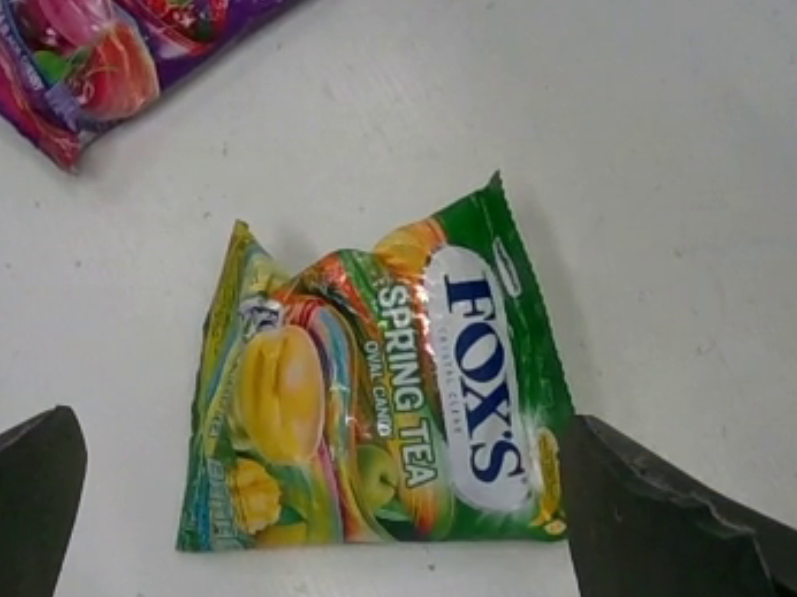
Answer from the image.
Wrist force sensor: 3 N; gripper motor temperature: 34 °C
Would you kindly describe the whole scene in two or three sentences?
A green and yellow Fox's Spring Tea candy packet lies on a pale, lightly speckled surface, between two dark gripper fingers. Part of a purple and red packet with fruit pictures is visible in the upper left corner.
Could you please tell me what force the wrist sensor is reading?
3 N
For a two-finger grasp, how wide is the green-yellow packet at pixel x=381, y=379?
14.2 centimetres
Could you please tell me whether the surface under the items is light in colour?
Yes, it is pale.
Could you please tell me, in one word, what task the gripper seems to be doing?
Grasping
